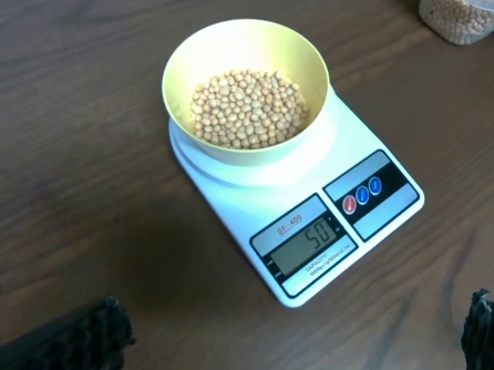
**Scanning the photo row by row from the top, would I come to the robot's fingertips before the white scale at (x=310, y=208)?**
nope

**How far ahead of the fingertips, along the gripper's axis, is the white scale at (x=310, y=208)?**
181 mm

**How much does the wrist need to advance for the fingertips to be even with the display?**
166 mm

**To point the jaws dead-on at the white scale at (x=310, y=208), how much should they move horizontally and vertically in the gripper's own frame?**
right by 9 mm, down by 64 mm

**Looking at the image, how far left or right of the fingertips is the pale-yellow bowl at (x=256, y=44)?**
left by 35 mm

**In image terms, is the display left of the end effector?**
nope

